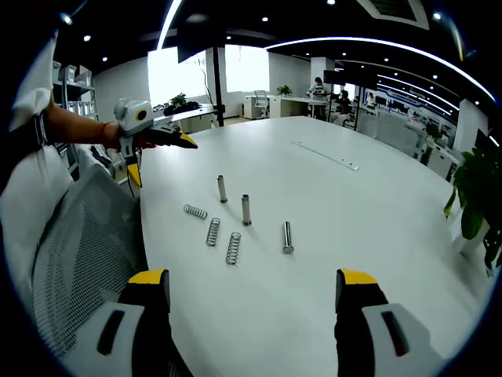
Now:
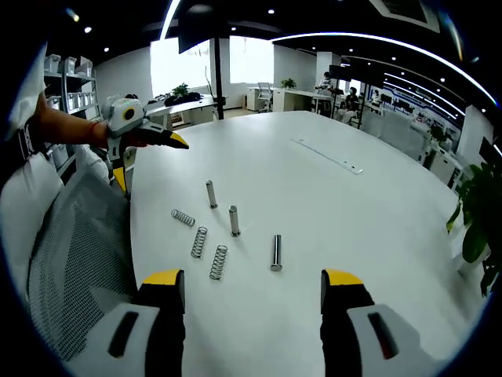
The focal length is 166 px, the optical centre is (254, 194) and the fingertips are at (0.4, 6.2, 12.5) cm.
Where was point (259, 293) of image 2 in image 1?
[273, 274]
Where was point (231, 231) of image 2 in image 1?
[243, 221]
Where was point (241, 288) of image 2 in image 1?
[256, 271]
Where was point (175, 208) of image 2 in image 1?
[187, 203]
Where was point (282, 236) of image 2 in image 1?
[291, 223]
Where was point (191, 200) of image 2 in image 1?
[202, 196]
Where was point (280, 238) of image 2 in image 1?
[289, 225]
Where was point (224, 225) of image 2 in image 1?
[235, 217]
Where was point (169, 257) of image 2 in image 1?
[182, 247]
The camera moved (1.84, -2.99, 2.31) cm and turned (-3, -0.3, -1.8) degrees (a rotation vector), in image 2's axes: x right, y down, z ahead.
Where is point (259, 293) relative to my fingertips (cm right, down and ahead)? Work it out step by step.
Same point in image 1: (273, 274)
Lens distortion: too large to triangulate
Depth ~ 19.0 cm
Right of the camera ~ 0.7 cm
Down from the camera ~ 13.0 cm
Offset = (right, down, depth) - fingertips = (0.7, 13.0, 19.0) - (0.4, 6.2, 12.5) = (0.3, 6.8, 6.5) cm
Between the fingers? no
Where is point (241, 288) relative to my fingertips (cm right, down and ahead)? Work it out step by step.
Same point in image 1: (256, 271)
Lens distortion: too large to triangulate
Depth ~ 19.5 cm
Right of the camera ~ -1.6 cm
Down from the camera ~ 12.5 cm
Offset = (right, down, depth) - fingertips = (-1.6, 12.5, 19.5) - (0.4, 6.2, 12.5) = (-2.0, 6.3, 7.0) cm
Between the fingers? no
